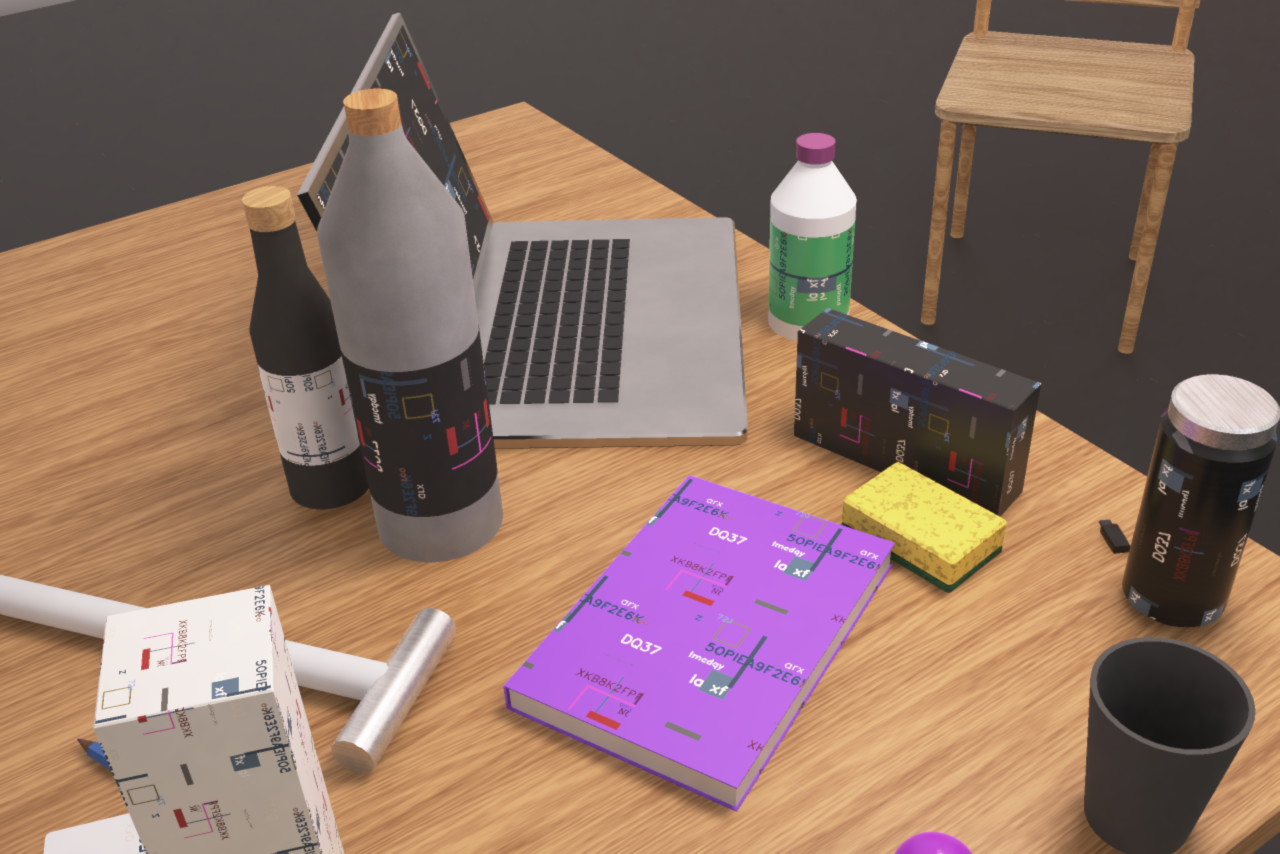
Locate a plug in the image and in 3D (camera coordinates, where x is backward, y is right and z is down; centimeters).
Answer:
(1114, 537), at (-87.4, 31.5, 7.3)

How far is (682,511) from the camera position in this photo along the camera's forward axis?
0.892 m

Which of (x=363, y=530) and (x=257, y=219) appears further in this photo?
(x=363, y=530)

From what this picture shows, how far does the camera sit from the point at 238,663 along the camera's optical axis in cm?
54.7

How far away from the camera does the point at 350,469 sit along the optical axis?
3.060 feet

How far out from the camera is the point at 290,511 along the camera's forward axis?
37.04 inches

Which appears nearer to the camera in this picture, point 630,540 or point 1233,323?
point 630,540

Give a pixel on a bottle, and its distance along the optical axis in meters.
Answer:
[301, 361], 0.868 meters

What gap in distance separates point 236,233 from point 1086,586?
2.844 ft

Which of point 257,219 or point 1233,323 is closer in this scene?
point 257,219

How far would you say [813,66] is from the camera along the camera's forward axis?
379.1 cm

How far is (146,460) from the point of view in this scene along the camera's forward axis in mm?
997

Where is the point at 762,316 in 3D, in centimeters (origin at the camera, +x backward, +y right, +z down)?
(-113.0, 10.5, -9.5)

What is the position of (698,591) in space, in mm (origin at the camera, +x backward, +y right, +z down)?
(-829, 37, 104)

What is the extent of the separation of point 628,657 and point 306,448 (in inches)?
11.15

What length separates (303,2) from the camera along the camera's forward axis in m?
4.433

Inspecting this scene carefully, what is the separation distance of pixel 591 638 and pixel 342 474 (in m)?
0.242

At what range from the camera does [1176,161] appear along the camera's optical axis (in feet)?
10.504

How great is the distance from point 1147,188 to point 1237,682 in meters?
2.291
